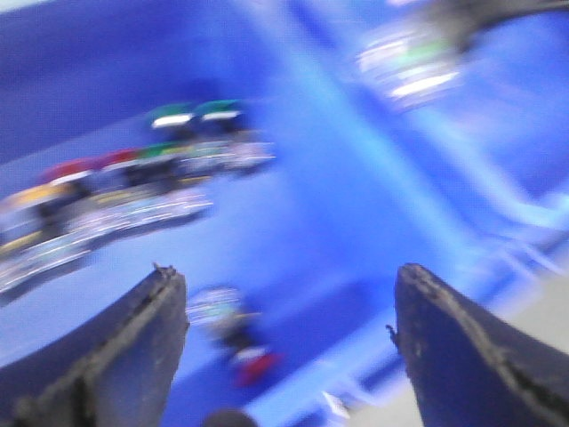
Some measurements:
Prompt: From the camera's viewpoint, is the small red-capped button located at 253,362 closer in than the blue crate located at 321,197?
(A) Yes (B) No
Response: A

